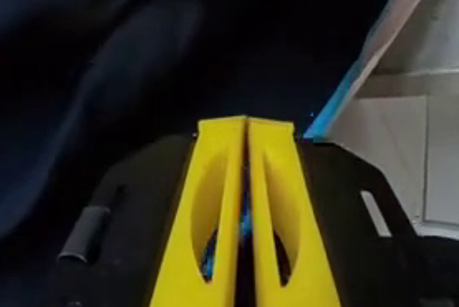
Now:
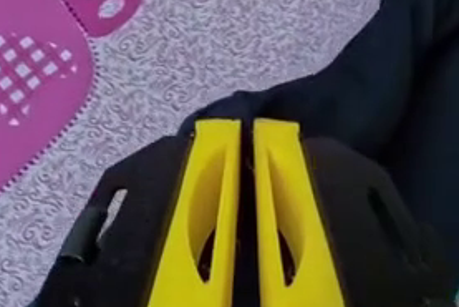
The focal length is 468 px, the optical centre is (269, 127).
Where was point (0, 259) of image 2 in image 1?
out of view
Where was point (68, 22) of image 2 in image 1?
out of view
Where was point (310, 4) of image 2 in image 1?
out of view
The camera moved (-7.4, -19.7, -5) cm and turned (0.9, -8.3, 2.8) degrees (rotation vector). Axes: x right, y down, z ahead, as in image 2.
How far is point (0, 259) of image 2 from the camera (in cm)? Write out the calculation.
Match in image 1: out of view, so can't triangulate
Depth ≈ 24.1 cm
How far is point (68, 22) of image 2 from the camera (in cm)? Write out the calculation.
Match in image 1: out of view, so can't triangulate
Depth ≈ 27.4 cm
